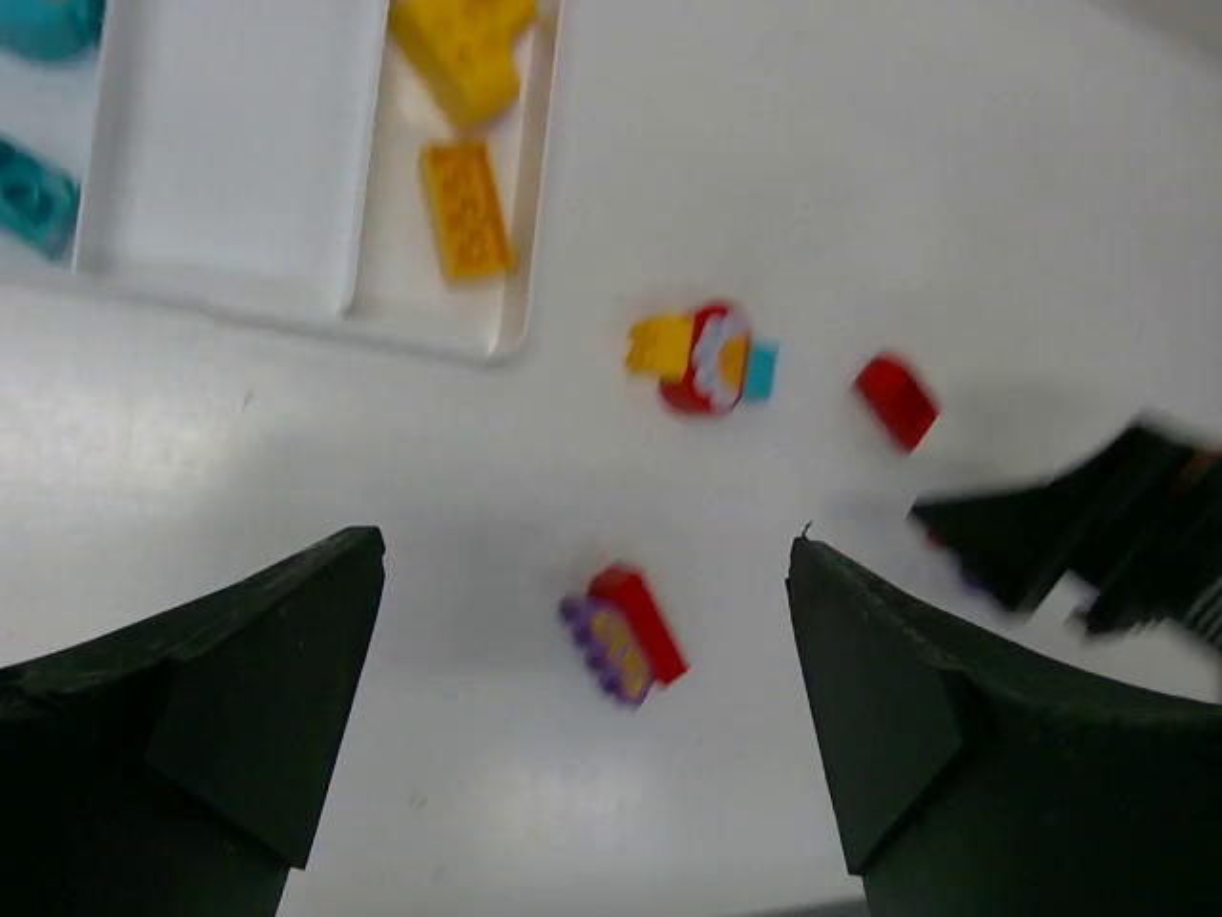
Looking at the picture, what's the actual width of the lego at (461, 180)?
The lego at (461, 180) has a width of 3.2 cm.
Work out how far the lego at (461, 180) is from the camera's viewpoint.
Relative to the camera, the lego at (461, 180) sits at a depth of 36.1 cm.
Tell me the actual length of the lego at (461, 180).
The physical length of the lego at (461, 180) comes to roughly 6.5 cm.
